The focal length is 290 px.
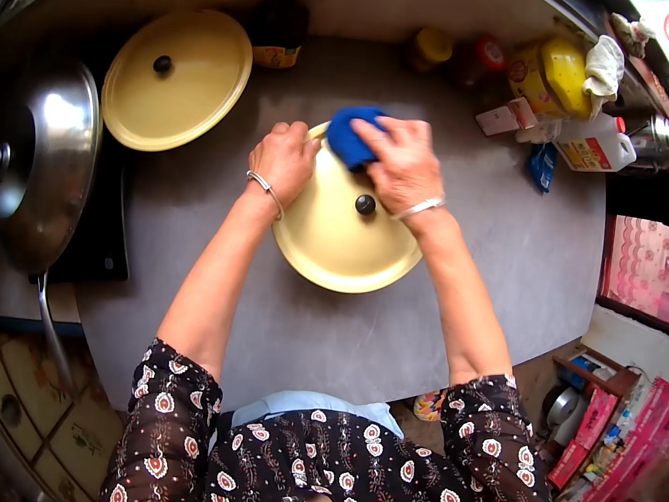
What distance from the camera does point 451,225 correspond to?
0.29m

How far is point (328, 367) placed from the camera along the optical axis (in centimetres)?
53.5

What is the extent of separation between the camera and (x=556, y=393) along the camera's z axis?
1890 millimetres

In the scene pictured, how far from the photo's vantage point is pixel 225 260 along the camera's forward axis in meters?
0.27

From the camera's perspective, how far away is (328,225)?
361 millimetres

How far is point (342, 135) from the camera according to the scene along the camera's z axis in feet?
1.08

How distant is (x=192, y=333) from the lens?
0.25 m

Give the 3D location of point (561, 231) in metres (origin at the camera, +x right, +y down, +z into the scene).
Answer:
(0.620, -0.061, 0.609)

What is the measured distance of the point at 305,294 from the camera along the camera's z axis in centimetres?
50.3

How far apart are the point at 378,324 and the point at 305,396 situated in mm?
199

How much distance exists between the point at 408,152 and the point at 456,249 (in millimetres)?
116

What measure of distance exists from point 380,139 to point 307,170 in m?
0.09

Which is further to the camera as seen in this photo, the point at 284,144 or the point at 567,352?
the point at 567,352

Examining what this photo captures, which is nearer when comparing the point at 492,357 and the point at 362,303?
the point at 492,357

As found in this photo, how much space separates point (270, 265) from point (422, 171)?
30.0cm

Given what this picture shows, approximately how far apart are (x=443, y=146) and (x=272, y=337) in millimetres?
502

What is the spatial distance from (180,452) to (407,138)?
0.37m

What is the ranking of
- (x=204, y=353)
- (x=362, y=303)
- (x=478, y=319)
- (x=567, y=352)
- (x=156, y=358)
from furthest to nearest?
(x=567, y=352) → (x=362, y=303) → (x=478, y=319) → (x=204, y=353) → (x=156, y=358)

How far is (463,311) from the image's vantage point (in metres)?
0.29

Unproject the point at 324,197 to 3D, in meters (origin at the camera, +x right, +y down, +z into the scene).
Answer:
(-0.013, -0.066, 0.357)

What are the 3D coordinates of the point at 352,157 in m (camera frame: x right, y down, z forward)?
(0.021, -0.108, 0.322)

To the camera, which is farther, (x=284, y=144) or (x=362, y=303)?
(x=362, y=303)

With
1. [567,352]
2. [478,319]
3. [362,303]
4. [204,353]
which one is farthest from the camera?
[567,352]
